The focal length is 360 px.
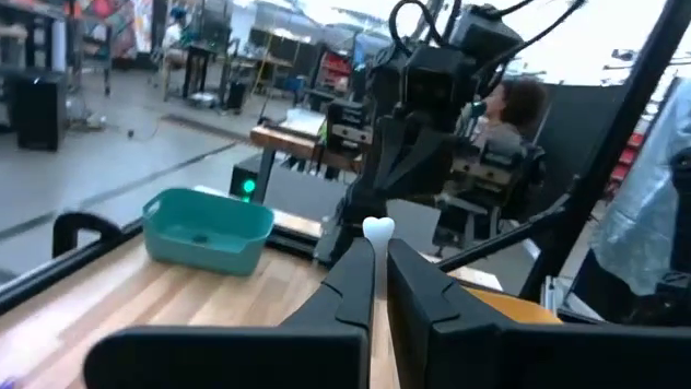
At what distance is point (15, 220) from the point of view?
1.952 meters

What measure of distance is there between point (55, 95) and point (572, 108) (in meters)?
4.542

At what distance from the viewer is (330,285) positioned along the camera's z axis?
72 mm

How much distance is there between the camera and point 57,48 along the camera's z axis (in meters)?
3.468

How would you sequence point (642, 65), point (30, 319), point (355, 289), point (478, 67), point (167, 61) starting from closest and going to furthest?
1. point (355, 289)
2. point (478, 67)
3. point (30, 319)
4. point (642, 65)
5. point (167, 61)

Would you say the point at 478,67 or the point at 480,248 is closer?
the point at 478,67

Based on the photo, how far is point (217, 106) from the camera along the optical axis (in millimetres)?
5626

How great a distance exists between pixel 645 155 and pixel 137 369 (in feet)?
10.239

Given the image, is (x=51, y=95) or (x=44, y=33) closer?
(x=51, y=95)

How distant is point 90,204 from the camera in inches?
91.06

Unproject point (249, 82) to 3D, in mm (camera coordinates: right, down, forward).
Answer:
(-1454, -1707, 5390)

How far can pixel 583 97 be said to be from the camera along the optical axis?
3250 mm

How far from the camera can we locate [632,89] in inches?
21.28

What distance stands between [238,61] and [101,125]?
2.252m

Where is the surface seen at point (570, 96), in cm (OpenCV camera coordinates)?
(222.9, -97.1, 347.4)

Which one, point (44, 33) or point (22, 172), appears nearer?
point (22, 172)

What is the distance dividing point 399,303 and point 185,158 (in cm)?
383.8

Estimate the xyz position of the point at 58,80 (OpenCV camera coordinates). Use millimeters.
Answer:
(-2336, -931, 2863)

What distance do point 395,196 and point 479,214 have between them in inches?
74.74

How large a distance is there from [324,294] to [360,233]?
23.88 inches

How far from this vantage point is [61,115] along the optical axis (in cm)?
293.8

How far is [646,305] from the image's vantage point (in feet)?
2.218

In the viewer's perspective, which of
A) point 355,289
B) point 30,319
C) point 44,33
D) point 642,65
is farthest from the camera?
point 44,33
